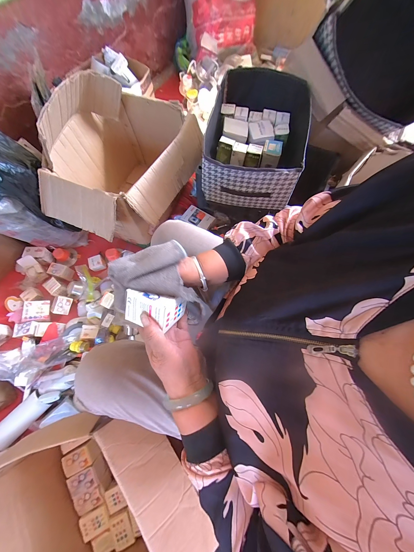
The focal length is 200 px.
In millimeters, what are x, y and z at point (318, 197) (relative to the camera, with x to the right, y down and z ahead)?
(156, -110, 286)

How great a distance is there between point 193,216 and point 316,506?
92.6 centimetres

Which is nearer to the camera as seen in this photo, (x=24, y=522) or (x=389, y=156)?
(x=24, y=522)

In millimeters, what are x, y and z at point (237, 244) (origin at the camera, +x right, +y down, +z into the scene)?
(53, -54, 350)

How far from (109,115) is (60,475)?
1.267 metres

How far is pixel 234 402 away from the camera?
24.1cm

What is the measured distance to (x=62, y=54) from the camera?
1014 millimetres

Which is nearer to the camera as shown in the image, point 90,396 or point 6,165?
point 90,396

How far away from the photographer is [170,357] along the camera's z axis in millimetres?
273

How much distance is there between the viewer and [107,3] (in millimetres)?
1102

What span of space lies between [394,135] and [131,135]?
1.096 meters

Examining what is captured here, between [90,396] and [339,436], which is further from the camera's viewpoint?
[90,396]

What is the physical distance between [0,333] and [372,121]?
1.516m

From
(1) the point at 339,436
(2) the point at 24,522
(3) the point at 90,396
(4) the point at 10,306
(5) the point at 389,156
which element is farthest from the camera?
(4) the point at 10,306

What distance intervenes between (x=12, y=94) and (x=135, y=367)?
134.5 centimetres

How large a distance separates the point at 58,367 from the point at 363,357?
88.8 centimetres

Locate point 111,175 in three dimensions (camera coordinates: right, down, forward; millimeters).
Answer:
(-498, -521, 1054)

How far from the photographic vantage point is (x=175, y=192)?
791mm

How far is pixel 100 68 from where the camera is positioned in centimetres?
105.6

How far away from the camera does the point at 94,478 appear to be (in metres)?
0.540

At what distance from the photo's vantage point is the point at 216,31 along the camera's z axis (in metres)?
1.387

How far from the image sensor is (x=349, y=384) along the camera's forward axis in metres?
0.156

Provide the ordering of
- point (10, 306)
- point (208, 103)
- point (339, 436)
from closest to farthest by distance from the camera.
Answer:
point (339, 436)
point (10, 306)
point (208, 103)
